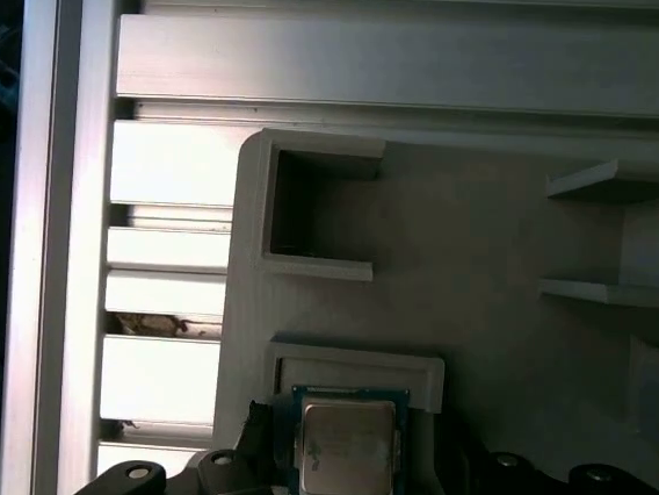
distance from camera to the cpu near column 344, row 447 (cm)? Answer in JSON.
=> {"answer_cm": 14.5}
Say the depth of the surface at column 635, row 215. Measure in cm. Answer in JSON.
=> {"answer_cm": 15.1}
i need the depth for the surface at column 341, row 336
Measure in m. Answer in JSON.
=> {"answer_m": 0.158}
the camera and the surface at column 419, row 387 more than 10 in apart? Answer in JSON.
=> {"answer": false}
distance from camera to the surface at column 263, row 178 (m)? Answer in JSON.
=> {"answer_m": 0.123}
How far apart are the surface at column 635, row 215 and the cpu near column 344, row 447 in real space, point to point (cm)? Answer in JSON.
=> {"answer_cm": 12.1}
